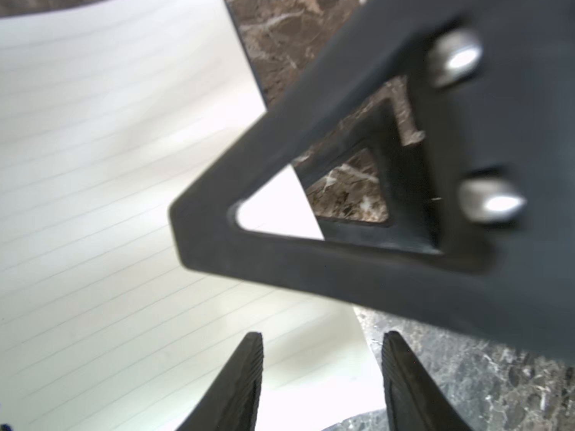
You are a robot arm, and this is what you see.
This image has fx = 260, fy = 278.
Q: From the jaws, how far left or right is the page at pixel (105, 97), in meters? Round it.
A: Just about 0.10m to the left.
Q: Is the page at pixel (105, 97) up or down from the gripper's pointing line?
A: Move up.
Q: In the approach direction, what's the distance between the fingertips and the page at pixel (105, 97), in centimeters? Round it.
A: 7cm along the approach axis.
